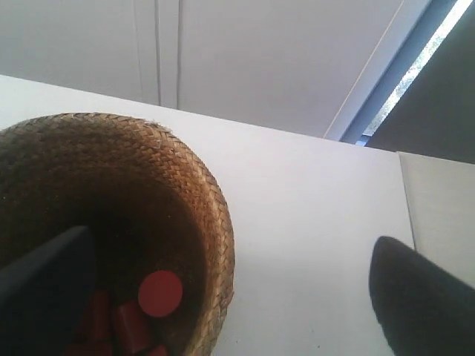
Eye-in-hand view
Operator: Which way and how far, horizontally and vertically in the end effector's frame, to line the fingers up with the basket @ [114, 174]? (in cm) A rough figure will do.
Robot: Go 13 centimetres left and 8 centimetres down.
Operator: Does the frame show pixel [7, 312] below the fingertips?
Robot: Yes.
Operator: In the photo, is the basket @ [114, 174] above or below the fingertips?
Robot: In the photo, the basket @ [114, 174] is above the fingertips.
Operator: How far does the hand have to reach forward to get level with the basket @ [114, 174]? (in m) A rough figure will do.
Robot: About 0.26 metres along the axis.
